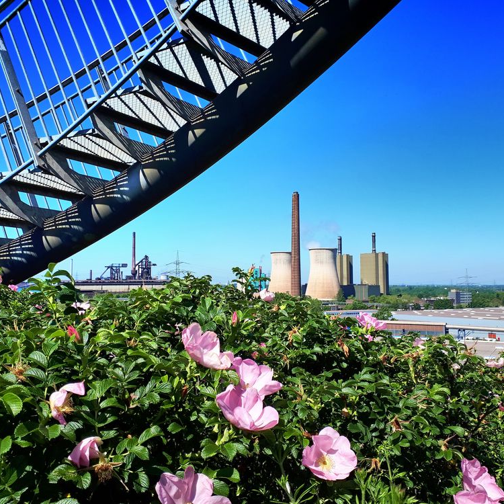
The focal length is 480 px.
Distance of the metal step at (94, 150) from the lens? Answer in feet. Looks like 12.9 feet.
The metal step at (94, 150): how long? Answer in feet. I'd put the metal step at (94, 150) at 3.0 feet.
